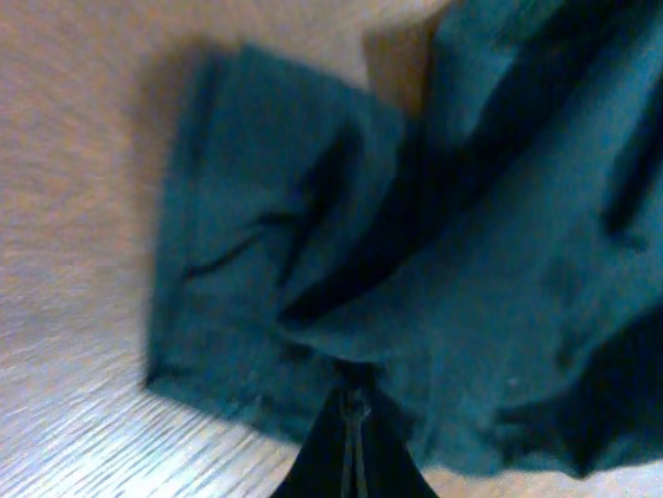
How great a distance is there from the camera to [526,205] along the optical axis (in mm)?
116

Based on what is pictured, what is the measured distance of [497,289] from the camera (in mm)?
116

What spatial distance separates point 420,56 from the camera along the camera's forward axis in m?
0.13

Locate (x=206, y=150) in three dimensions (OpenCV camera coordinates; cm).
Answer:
(-3.1, -2.5, 11.5)

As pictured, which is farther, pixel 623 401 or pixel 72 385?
pixel 623 401

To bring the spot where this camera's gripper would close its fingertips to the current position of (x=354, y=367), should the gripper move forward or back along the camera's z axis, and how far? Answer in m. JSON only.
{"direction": "forward", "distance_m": 0.033}

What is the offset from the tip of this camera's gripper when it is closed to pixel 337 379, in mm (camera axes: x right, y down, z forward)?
(-3, 4, 36)

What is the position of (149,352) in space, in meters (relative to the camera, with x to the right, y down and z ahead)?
(-0.049, 0.028, 0.125)

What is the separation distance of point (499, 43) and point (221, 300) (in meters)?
0.11

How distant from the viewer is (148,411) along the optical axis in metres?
0.13

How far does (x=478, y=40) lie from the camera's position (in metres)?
0.12

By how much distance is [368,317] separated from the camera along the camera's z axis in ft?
0.38

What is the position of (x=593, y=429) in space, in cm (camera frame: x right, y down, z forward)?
(9.7, 6.7, 15.8)

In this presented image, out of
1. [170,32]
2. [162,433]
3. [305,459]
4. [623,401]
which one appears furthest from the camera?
[623,401]

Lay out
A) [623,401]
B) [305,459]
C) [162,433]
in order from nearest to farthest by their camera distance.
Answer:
1. [305,459]
2. [162,433]
3. [623,401]

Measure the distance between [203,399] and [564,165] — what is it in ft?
0.39

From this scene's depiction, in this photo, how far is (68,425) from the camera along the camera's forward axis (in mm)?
124

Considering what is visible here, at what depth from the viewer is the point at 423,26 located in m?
0.12

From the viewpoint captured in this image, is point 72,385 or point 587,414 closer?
point 72,385

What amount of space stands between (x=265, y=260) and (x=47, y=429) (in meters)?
0.07

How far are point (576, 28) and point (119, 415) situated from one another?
173 millimetres

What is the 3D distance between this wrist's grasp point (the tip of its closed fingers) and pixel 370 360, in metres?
0.03

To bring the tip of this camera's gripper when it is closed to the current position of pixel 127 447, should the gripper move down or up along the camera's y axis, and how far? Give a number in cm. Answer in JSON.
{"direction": "down", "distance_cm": 2.2}

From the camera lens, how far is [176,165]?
4.56 inches

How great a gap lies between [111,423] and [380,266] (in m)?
0.09

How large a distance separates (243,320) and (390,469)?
2.91 inches

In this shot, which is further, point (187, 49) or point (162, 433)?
point (162, 433)
